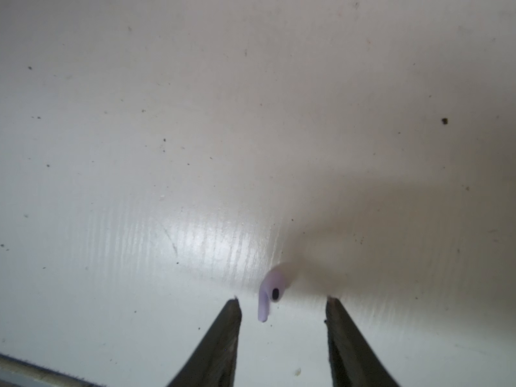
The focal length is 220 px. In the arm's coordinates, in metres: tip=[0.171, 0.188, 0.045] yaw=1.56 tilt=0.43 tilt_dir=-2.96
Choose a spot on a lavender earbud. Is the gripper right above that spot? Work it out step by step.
Lavender earbud: at (273, 285)
Where the gripper would land: (285, 273)
Gap right in the image: about -0.008 m
Gap up in the image: about -0.007 m
Image right, in the arm's axes = (cos(yaw), sin(yaw)) = (cos(1.56), sin(1.56)) = (0.011, 1.000)
Image up, in the arm's axes = (-sin(yaw), cos(yaw)) = (-1.000, 0.011)
Move = gap right * image right + gap up * image up = -0.008 * (0.011, 1.000) + (-0.007) * (-1.000, 0.011) = (0.007, -0.008) m
Target = tip + move = (0.171, 0.188) + (0.007, -0.008) = (0.178, 0.180) m
Distance to move = sqrt(0.007^2 + (-0.008)^2) = 0.011 m
Lined up (within 0.02 m)? 0.011 < 0.02, so yes
